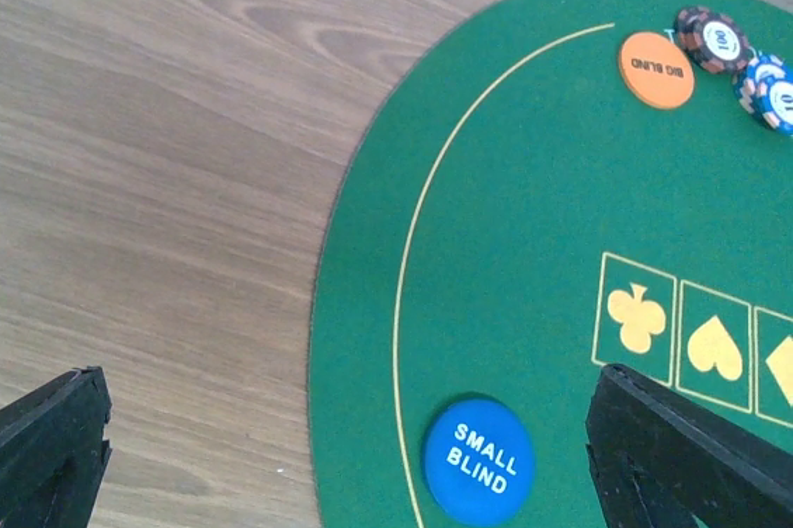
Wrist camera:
Sweeping the gripper from the image's left edge toward its right edge, which object does it meet first, the blue chip @ (479, 454) or the orange disc @ (657, 70)? Answer: the blue chip
Is more or less of the orange disc @ (657, 70) found on the photo's left half than on its right half? Answer: less
Of the gripper's left or right sides in the wrist camera view, which one has the blue chip @ (479, 454)? Answer: right
